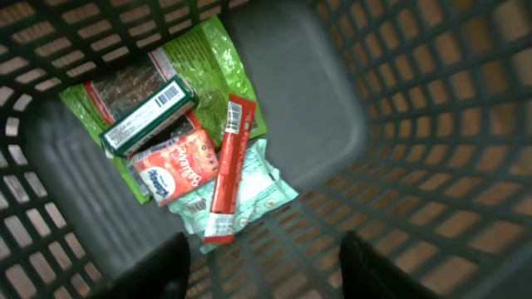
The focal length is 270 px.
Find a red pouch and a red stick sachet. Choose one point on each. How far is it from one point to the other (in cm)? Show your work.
Red pouch: at (179, 166), depth ≈ 26.1 cm
Red stick sachet: at (226, 170), depth ≈ 27.5 cm
Gap in the image plane ≈ 4.4 cm
Depth gap = 27.5 - 26.1 = 1.4 cm
Distance = √(gap in the image plane² + depth gap²) = √(4.4² + 1.4²) = 4.6 cm
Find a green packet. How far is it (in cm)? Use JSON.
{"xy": [216, 62], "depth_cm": 29.7}
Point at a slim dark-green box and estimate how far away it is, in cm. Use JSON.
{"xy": [149, 116], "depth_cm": 25.0}
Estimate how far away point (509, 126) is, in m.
0.199
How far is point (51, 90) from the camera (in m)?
0.266
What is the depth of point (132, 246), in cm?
29.5
